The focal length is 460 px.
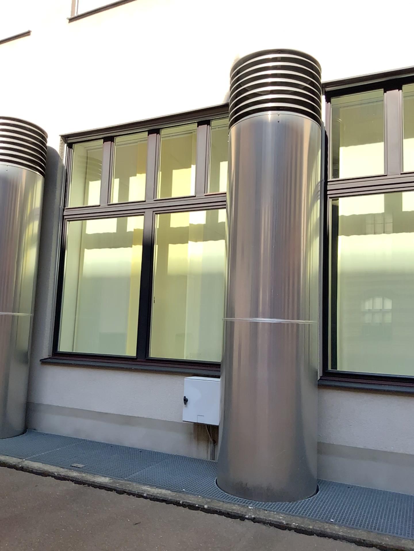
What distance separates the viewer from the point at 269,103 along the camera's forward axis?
374cm

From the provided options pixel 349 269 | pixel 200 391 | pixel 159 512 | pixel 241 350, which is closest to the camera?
pixel 159 512

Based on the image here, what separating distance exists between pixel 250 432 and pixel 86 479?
4.51ft

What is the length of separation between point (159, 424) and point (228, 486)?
140cm

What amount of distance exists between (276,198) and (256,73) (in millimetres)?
1125

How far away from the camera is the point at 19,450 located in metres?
4.36

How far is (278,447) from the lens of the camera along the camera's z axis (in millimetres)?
3393

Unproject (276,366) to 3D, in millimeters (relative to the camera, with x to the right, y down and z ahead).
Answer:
(511, 691, 3457)

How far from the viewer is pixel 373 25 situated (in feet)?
14.0

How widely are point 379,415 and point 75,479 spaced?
2539 mm

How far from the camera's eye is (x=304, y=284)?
11.8ft

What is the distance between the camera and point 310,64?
12.1 ft

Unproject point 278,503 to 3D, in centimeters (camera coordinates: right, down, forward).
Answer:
(50, 165, 330)

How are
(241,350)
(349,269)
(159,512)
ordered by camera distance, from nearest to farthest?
(159,512)
(241,350)
(349,269)

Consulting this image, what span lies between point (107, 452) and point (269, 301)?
2.34 meters

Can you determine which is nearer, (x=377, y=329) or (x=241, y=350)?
(x=241, y=350)

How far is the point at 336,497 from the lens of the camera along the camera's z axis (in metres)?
3.47

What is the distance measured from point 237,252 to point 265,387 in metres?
1.06

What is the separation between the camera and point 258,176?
364cm

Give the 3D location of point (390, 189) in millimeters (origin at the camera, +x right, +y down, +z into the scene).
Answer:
(1643, -763, 4152)

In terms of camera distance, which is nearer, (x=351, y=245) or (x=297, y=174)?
(x=297, y=174)

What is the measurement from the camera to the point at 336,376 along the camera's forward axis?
411 cm
